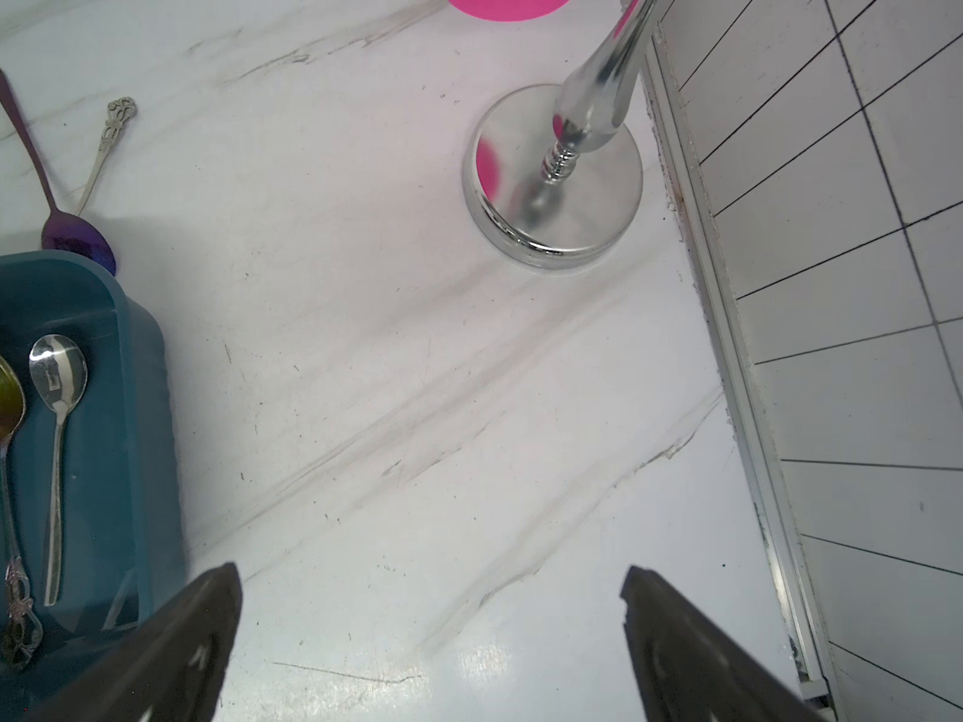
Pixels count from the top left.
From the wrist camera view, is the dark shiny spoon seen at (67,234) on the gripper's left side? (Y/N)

Y

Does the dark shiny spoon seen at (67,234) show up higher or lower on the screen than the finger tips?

higher

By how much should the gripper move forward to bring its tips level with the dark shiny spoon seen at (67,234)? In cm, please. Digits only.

23.7

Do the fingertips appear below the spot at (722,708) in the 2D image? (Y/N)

N

